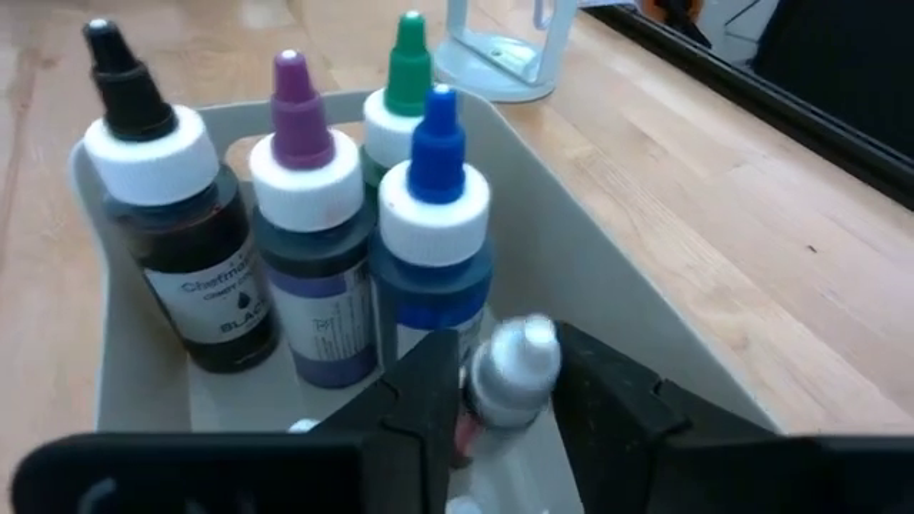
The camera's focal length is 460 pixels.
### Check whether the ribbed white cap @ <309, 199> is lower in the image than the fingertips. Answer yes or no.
No.

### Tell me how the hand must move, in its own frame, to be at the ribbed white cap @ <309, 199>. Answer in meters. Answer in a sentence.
Go 0.047 meters to the left, 0.030 meters up and 0.013 meters forward.

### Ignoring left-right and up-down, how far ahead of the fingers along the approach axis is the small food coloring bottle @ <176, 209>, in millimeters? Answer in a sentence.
The gripper's remaining advance to be level with the small food coloring bottle @ <176, 209> is 24 millimeters.

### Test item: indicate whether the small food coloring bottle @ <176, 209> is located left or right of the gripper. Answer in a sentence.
To line up with the small food coloring bottle @ <176, 209>, the gripper must shift left.

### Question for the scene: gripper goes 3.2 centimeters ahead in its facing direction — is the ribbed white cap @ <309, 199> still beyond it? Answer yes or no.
No

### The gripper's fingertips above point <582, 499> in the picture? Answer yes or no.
Yes.

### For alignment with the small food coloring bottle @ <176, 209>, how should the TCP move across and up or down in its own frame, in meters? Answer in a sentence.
It's 0.086 meters to the left and 0.025 meters up in the gripper's frame.

